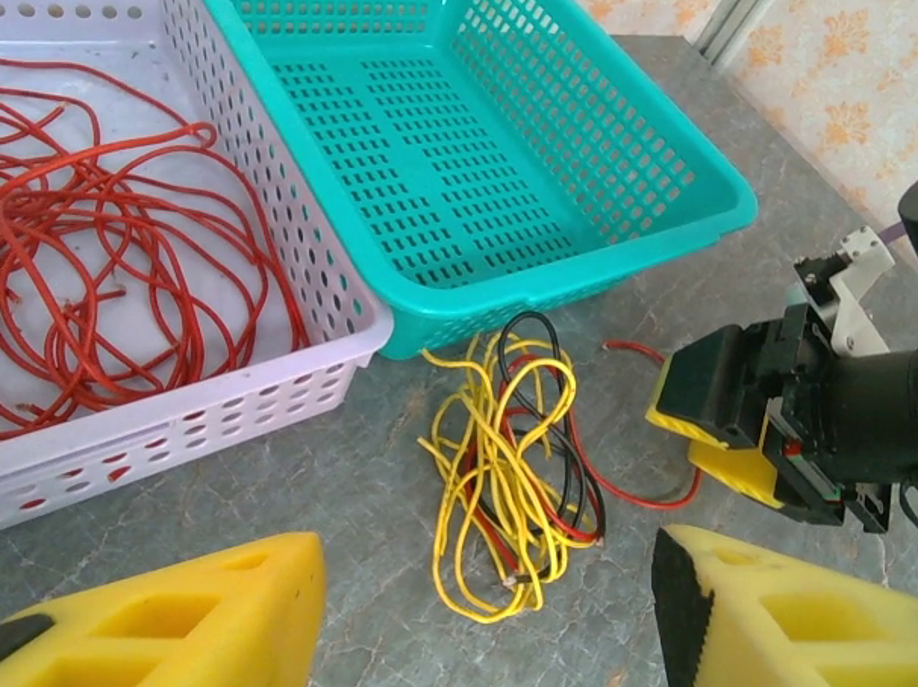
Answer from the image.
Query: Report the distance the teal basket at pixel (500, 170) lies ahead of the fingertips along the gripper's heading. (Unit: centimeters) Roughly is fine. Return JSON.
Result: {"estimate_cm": 40}
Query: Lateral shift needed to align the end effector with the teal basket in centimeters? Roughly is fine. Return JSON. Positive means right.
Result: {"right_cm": 1}
